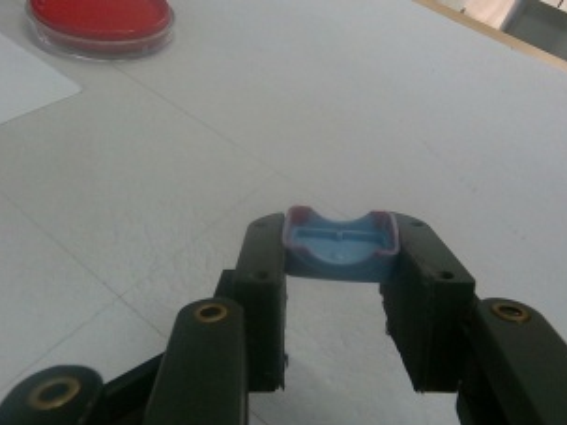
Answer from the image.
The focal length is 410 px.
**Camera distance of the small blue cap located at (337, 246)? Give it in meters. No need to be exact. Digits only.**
0.08

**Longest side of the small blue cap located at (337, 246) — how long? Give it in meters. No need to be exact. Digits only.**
0.02

